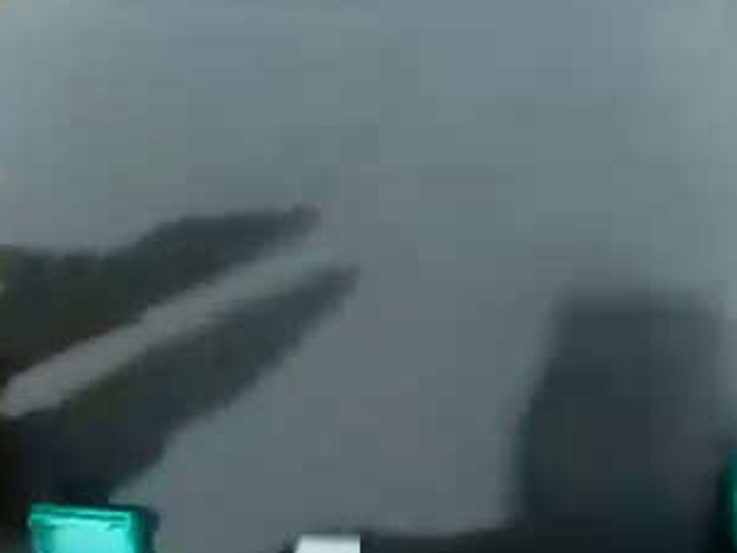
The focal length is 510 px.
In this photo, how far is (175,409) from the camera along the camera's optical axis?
146mm

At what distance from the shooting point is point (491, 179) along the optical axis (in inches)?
6.82

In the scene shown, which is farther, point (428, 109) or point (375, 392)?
point (428, 109)

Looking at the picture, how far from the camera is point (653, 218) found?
0.563 ft

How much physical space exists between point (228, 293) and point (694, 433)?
16.5 cm

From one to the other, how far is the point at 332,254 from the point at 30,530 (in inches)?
5.58

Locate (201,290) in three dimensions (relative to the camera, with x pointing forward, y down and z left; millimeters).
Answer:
(159, 4, 53)

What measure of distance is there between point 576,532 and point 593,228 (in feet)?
0.331

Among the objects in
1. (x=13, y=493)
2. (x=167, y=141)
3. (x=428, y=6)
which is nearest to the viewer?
(x=13, y=493)

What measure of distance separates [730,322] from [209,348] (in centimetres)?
18.8

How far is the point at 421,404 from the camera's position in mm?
147

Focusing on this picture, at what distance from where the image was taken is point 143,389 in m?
0.148

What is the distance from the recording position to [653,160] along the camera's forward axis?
181mm

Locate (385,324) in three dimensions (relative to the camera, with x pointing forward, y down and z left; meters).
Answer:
(0.155, 0.015, -0.005)

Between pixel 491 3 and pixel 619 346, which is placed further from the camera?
pixel 491 3

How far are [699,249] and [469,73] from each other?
0.364 ft

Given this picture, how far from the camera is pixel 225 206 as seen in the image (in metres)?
0.169

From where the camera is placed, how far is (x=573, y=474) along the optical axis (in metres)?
0.141

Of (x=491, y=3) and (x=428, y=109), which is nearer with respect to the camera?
(x=428, y=109)

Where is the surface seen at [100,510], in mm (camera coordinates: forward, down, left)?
(126, 69, 79)

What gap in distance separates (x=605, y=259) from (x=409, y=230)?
2.72 inches

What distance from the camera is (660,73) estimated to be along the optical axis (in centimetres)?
20.1

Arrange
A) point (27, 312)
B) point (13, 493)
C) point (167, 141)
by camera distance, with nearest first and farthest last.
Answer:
1. point (13, 493)
2. point (27, 312)
3. point (167, 141)
